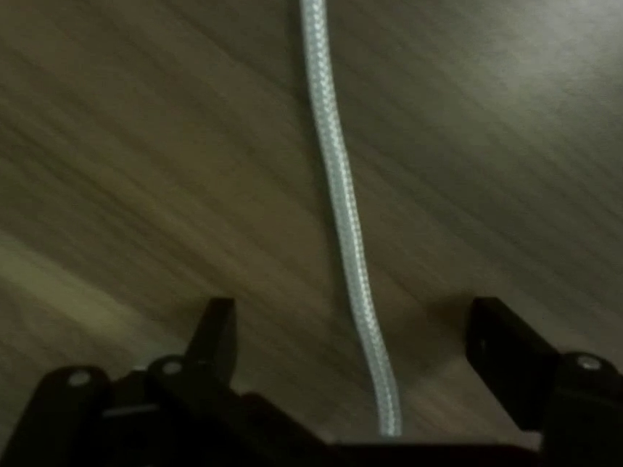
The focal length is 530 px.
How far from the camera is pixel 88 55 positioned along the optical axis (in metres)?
0.133

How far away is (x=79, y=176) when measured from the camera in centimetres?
14.0

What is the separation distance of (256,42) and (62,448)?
0.347ft

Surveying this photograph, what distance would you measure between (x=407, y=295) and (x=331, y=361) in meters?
0.032

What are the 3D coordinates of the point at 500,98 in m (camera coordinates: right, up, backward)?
(0.052, 0.038, -0.157)

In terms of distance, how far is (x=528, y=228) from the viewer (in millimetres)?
170

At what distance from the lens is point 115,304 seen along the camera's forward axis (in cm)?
15.2

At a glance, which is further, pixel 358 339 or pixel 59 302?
pixel 358 339

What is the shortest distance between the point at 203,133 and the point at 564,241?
115 millimetres

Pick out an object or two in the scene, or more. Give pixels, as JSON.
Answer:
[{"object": "white rope", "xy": [338, 178]}]

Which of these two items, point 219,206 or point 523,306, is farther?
point 523,306

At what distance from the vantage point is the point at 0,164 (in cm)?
13.5

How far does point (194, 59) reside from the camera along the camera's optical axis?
0.138 meters

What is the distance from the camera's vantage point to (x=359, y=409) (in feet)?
0.582

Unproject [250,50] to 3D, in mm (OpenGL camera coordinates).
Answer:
(-16, 48, -140)

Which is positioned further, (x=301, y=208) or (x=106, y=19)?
(x=301, y=208)

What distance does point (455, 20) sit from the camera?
0.148m
